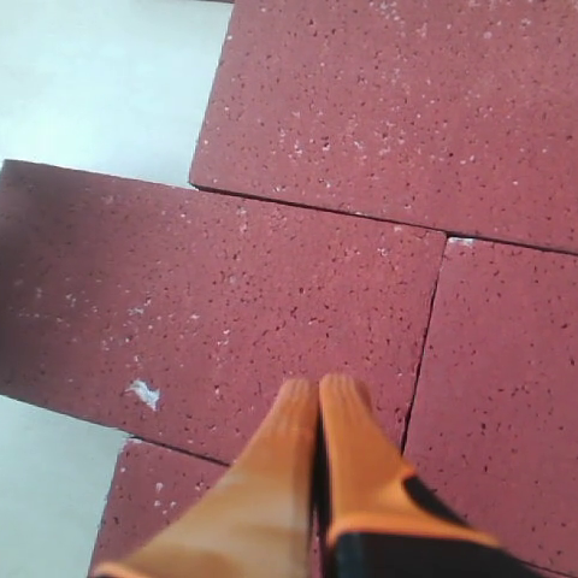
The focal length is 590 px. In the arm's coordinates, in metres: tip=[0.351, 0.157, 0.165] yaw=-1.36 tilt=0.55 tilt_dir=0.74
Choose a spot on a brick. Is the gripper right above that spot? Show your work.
Brick: at (560, 428)
Spot straight below the gripper: (412, 376)
Error right in the image ≈ 0.058 m
Error up in the image ≈ -0.017 m
Image right, in the arm's axes = (cos(yaw), sin(yaw)) = (cos(-1.36), sin(-1.36)) = (0.209, -0.978)
Image up, in the arm's axes = (-sin(yaw), cos(yaw)) = (0.978, 0.209)
Move = error right × image right + error up × image up = 0.058 × (0.209, -0.978) + (-0.017) × (0.978, 0.209) = (-0.005, -0.060) m
New position = tip + move = (0.351, 0.157) + (-0.005, -0.060) = (0.346, 0.097) m
Length of the move = √((-0.005)² + (-0.060)²) = 0.060 m
Lined up (within 0.02 m)? 0.060 ≥ 0.02, so no
